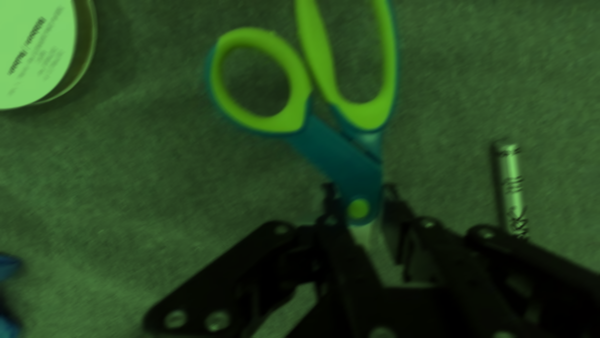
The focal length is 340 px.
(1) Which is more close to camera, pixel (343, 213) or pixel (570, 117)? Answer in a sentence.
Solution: Pretty sure it's pixel (343, 213).
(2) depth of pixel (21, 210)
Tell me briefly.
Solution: About 23.0 centimetres.
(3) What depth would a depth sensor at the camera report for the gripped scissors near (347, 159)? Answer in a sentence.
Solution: The camera is 15.1 centimetres from the gripped scissors near (347, 159).
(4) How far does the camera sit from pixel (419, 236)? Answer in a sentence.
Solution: It's about 11.9 centimetres away.
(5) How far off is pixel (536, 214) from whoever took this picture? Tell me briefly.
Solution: 24.9 centimetres from the camera.
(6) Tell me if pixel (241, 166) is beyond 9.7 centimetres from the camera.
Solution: yes
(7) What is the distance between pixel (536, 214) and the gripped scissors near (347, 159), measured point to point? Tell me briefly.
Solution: Roughly 18.3 centimetres.
